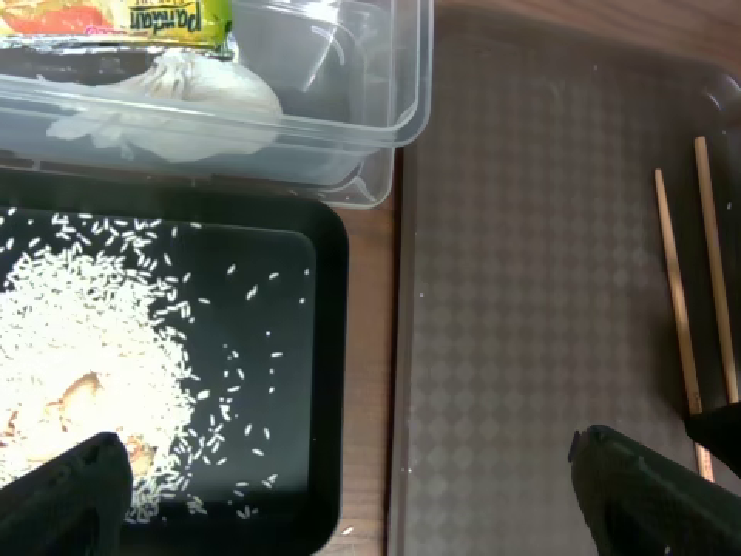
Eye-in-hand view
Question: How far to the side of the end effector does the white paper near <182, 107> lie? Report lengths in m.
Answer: 0.068 m to the left to line up with the white paper near <182, 107>.

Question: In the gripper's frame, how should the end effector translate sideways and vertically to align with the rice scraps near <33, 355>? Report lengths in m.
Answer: To center the rice scraps near <33, 355> on the tool axis, the gripper moves 0.166 m to the left and 0.081 m down.

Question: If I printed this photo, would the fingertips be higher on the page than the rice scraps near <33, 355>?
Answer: No.

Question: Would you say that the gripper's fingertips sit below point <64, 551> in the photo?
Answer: No.

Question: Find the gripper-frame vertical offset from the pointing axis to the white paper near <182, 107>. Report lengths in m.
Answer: The gripper's vertical error to the white paper near <182, 107>, expressed in its own frame, is 0.045 m up.

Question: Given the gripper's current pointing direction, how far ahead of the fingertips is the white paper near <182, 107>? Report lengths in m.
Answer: Approximately 0.148 m.

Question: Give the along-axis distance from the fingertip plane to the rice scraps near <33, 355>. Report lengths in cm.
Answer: Estimated 14.8 cm.

